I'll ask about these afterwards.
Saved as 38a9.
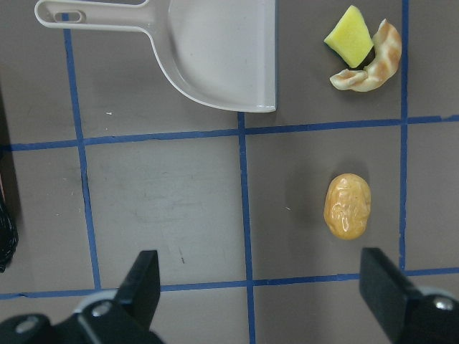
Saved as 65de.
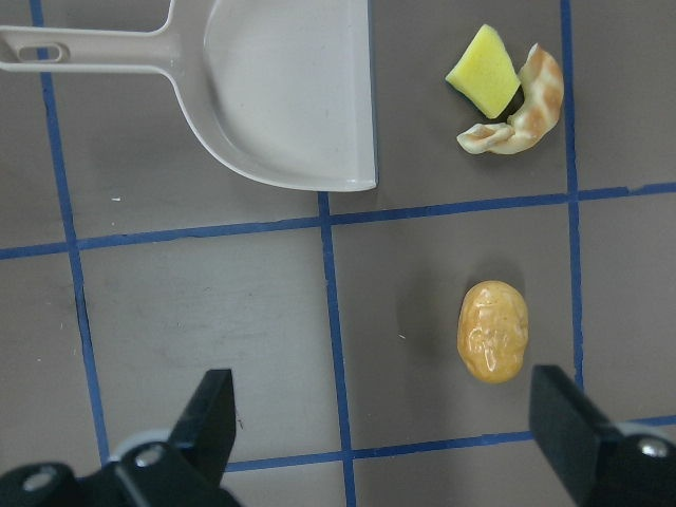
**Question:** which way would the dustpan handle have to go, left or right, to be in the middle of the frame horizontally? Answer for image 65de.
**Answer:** right

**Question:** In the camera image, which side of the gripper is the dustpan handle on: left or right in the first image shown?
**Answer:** left

